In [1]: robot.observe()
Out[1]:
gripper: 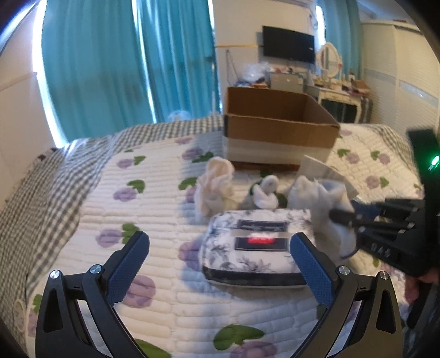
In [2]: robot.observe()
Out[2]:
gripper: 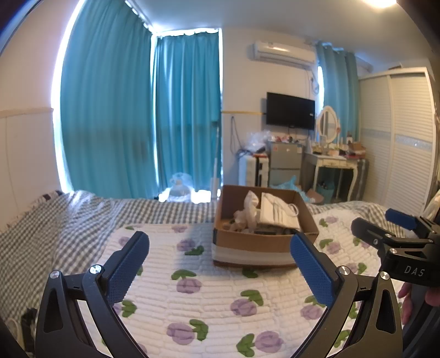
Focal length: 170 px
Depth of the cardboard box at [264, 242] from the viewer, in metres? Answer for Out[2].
0.300 meters
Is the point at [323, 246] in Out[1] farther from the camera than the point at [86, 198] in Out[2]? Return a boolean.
false
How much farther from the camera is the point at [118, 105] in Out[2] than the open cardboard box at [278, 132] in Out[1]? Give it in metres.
0.959 meters
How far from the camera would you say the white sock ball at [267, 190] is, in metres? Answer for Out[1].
0.215 meters
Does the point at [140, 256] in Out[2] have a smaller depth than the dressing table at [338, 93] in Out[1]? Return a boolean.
true
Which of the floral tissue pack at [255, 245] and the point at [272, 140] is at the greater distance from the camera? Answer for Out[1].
the point at [272, 140]
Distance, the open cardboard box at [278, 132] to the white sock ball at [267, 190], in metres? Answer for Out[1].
0.106 meters
